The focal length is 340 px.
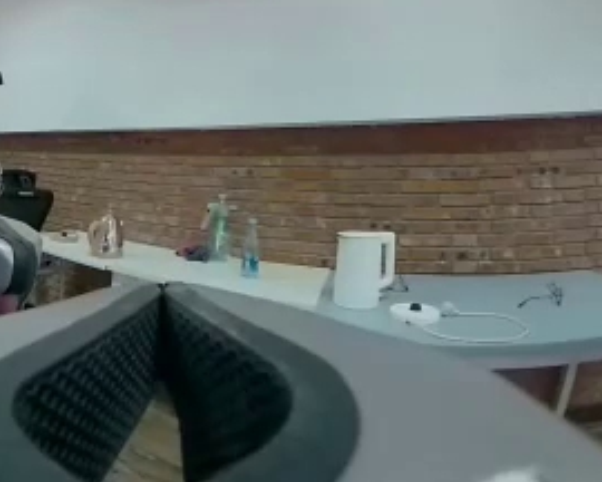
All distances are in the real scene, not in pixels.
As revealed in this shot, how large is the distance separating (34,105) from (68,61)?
441 mm

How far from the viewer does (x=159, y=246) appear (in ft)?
5.93

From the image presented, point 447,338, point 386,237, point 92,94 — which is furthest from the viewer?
point 92,94

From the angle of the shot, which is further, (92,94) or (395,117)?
(92,94)

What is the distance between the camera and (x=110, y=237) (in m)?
1.36

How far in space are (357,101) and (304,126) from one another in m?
0.27

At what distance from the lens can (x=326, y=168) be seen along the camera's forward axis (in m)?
1.65

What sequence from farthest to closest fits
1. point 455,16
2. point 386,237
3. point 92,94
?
point 92,94, point 455,16, point 386,237

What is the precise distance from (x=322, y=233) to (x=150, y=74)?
1.25 metres

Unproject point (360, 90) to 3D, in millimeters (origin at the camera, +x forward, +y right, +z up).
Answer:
(1450, 293, 639)

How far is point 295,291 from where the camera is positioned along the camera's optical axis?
127.8 cm

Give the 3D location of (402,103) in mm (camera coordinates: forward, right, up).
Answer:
(1437, 467, 557)

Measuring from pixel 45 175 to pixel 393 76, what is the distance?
7.506 feet

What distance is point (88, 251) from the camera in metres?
1.42

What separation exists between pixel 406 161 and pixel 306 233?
1.860 ft

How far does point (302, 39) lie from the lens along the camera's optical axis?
1.44 meters

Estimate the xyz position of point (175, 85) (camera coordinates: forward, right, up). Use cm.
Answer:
(155.2, -63.5, 80.2)

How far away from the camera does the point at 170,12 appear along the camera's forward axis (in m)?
1.49

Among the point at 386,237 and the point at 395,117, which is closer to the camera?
the point at 386,237

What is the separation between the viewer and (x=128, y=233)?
1832 mm

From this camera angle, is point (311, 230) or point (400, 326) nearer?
point (400, 326)

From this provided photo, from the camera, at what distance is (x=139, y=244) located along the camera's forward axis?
1.76 metres

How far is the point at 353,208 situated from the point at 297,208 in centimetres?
26.0
